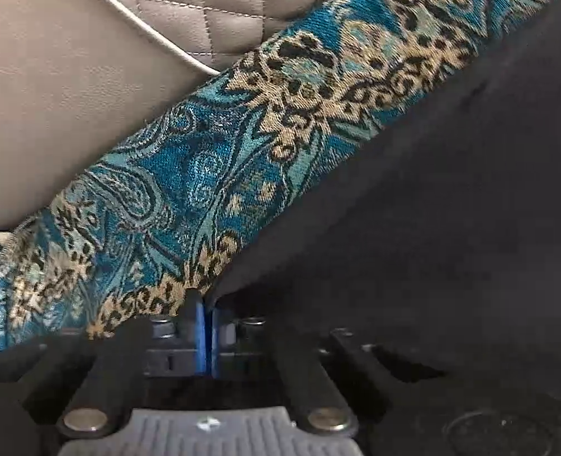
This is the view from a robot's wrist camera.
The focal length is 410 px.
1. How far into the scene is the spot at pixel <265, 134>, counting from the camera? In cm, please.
17.9cm.
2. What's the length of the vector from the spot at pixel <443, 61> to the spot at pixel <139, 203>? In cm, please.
16.1cm.
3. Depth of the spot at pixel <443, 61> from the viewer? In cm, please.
14.8cm.
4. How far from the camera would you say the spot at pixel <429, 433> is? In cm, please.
5.6cm.
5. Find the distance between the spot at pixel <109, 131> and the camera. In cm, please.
21.9cm.
